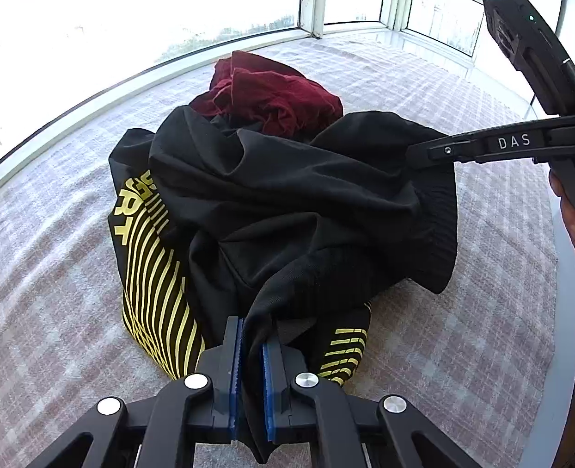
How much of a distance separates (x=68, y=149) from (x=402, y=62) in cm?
66.1

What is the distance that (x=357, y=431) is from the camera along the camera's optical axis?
0.056m

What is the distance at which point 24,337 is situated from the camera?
13.0 centimetres

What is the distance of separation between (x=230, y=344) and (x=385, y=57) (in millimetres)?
665

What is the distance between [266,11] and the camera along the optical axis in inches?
17.96

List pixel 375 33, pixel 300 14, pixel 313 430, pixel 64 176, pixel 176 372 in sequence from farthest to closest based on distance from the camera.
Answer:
1. pixel 375 33
2. pixel 300 14
3. pixel 64 176
4. pixel 176 372
5. pixel 313 430

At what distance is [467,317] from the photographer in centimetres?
18.2

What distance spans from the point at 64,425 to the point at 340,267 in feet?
0.632

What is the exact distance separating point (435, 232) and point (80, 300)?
0.771 ft

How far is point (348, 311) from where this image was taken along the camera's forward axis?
14.0cm

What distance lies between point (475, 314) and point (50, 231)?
361 millimetres

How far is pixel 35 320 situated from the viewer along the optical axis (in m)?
0.140

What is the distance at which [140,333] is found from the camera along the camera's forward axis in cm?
14.3

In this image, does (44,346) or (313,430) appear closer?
(313,430)

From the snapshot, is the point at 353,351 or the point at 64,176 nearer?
the point at 353,351

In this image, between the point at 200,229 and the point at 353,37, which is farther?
the point at 353,37

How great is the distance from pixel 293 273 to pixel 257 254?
0.033 metres

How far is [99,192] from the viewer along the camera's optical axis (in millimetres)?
215

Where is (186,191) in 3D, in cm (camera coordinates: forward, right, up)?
(17.5, -6.5, 2.8)

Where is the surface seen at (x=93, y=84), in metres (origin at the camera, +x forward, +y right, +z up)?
(0.306, -0.275, 0.229)

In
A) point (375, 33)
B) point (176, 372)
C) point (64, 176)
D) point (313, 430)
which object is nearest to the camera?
point (313, 430)

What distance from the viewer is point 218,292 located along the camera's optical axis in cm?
14.0

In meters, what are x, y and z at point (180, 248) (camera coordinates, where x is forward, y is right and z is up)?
(0.163, -0.064, -0.009)
